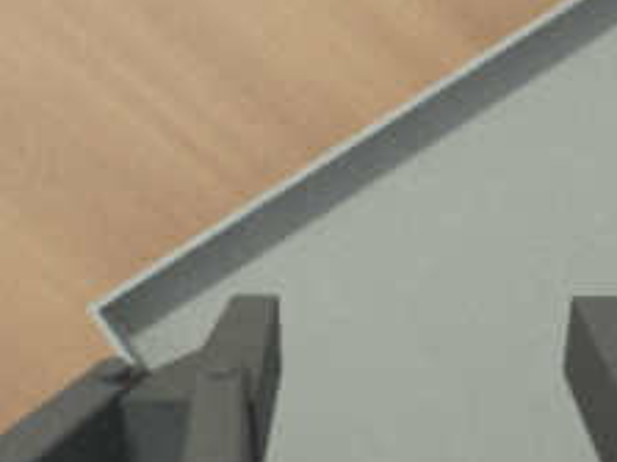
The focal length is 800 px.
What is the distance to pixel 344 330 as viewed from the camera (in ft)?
0.679

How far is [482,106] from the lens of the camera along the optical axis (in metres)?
0.207

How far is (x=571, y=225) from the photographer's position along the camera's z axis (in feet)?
0.686

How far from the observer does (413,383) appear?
208mm

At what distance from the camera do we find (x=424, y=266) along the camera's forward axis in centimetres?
20.7

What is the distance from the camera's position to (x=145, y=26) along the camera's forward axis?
206mm

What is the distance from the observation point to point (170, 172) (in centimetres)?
20.7

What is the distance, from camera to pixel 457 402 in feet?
0.685

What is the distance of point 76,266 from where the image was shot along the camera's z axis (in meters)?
0.206
